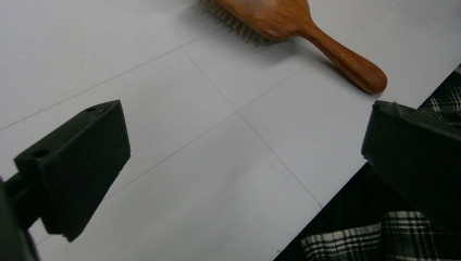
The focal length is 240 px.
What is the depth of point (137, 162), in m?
0.181
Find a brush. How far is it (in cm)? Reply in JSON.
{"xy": [270, 21], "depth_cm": 22.1}
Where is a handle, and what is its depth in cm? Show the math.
Pixel: (359, 69)
Endpoints: (305, 29), (384, 89)
Apparent size = √((384 - 305)² + (89 - 29)²) = 99 px
Real size ≈ 9.9 cm
Distance from the camera = focal length × real size / apparent size = 240 × 9.9 / 99 = 24.0 cm
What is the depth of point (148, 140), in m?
0.190
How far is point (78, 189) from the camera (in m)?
0.065
